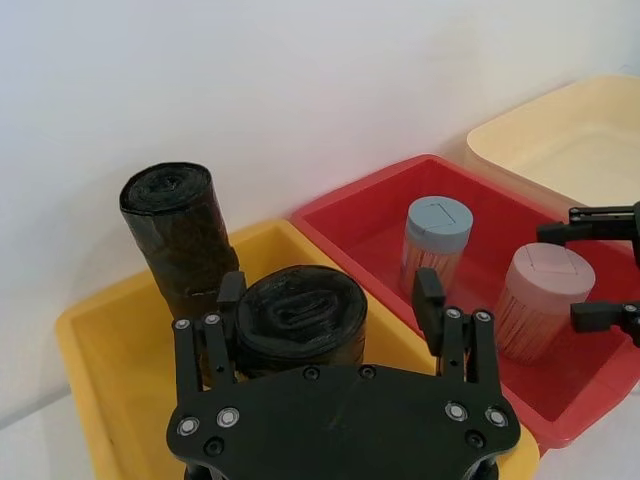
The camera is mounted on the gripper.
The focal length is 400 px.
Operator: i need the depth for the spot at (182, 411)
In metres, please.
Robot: Approximately 0.104m.
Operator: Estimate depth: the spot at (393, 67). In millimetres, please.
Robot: 341mm, roughly.
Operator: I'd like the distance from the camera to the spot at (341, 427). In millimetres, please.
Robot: Its depth is about 97mm.
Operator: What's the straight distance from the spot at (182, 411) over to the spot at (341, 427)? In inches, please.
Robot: Close to 1.7in.
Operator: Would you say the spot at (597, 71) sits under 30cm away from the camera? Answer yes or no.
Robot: no
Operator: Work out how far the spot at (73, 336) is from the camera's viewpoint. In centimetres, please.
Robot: 24.9cm from the camera.
